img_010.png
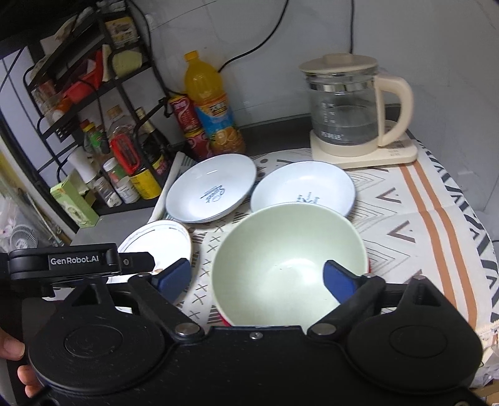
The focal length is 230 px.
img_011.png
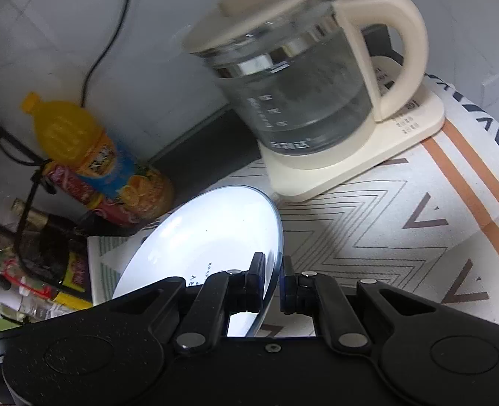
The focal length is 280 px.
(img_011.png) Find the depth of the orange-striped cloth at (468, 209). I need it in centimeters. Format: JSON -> {"value_cm": 20.2}
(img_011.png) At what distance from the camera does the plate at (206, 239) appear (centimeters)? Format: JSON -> {"value_cm": 20.3}
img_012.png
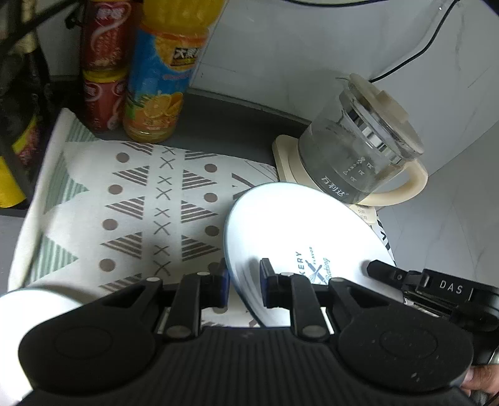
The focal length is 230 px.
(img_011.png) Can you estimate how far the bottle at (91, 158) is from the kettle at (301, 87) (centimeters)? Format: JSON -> {"value_cm": 28.8}
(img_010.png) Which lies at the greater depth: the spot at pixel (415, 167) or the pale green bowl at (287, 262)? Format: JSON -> {"value": "spot at pixel (415, 167)"}
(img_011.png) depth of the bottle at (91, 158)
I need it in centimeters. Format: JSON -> {"value_cm": 32.9}
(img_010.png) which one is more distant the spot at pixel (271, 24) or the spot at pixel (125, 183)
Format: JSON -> {"value": "spot at pixel (125, 183)"}
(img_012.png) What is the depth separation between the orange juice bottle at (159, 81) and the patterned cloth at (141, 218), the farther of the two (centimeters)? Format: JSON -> {"value_cm": 3.3}
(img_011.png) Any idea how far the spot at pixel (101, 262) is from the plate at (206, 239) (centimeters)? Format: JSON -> {"value_cm": 30.2}
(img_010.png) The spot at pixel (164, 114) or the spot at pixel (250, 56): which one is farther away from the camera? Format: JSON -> {"value": "spot at pixel (164, 114)"}
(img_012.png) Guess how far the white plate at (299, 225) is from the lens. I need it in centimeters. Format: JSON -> {"value_cm": 19.7}
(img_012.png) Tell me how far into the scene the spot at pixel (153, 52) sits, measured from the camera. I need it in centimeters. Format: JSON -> {"value_cm": 18.3}
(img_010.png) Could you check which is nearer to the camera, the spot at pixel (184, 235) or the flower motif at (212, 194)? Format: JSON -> {"value": "spot at pixel (184, 235)"}
